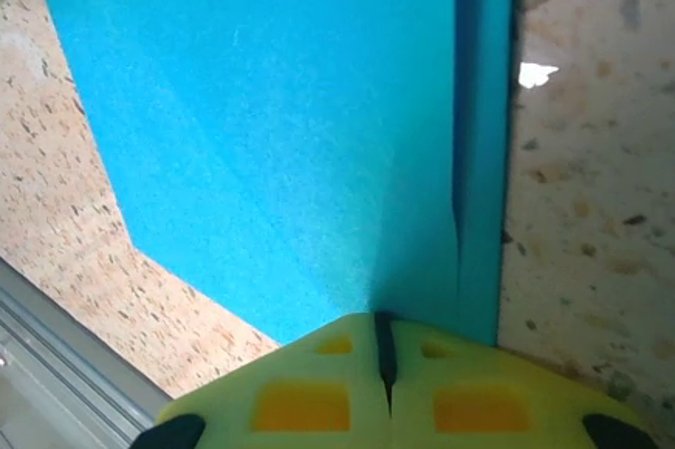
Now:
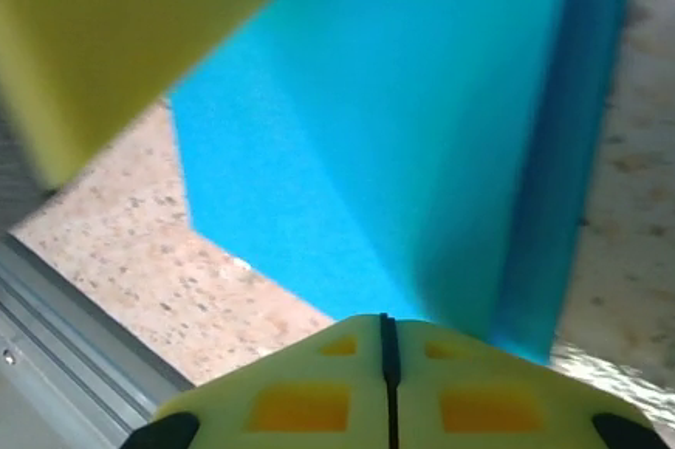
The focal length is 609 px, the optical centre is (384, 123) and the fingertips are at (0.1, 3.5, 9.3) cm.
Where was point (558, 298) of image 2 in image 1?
[493, 321]
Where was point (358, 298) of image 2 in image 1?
[294, 317]
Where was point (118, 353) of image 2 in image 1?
[96, 358]
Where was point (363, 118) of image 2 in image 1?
[266, 123]
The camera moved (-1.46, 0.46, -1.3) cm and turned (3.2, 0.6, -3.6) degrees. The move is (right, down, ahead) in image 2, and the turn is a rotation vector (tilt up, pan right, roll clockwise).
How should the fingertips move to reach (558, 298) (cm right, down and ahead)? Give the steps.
Same point in image 1: (493, 321)
Lens distortion: small
Corrected for the turn = (493, 321) rotated by (-3.2, -0.6, 3.6) degrees = (475, 365)
Parallax in x = 475 − 558 = -83 px
Pixels from centre = 475 − 384 = 91 px
Depth = (focal length × move right − pixels from centre × move ahead) ÷ parallax = (609 × (-1.46) − 91 × (-1.3)) ÷ (-83) = (-889.14 − (-118.3)) ÷ (-83) = -770.84 ÷ (-83) = 9.3 cm
Right of the camera = (x − centre x) × depth ÷ focal length = (558 − 384) × 9.3 ÷ 609 = 2.7 cm
Down from the camera = (y − centre y) × depth ÷ focal length = (298 − 123) × 9.3 ÷ 609 = 2.7 cm
Offset = (right, down, depth) − fingertips = (2.7, 2.7, 9.3) − (0.1, 3.5, 9.3) = (2.6, -0.8, 0.0) cm
Between the fingers? maybe
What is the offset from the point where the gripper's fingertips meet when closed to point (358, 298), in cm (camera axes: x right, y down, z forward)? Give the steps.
Same point in image 1: (294, 317)
Lens distortion: small
Corrected for the turn = (294, 317) rotated by (-3.2, -0.6, 3.6) degrees = (272, 349)
Parallax in x = 272 − 358 = -86 px
Pixels from centre = 272 − 384 = -112 px
Depth = (focal length × move right − pixels from centre × move ahead) ÷ parallax = (609 × (-1.46) − (-112) × (-1.3)) ÷ (-86) = (-889.14 − 145.6) ÷ (-86) = -1034.74 ÷ (-86) = 12.0 cm
Right of the camera = (x − centre x) × depth ÷ focal length = (358 − 384) × 12.0 ÷ 609 = -0.5 cm
Down from the camera = (y − centre y) × depth ÷ focal length = (298 − 123) × 12.0 ÷ 609 = 3.4 cm
Offset = (right, down, depth) − fingertips = (-0.5, 3.4, 12.0) − (0.1, 3.5, 9.3) = (-0.6, -0.1, 2.7) cm
Between the fingers? no
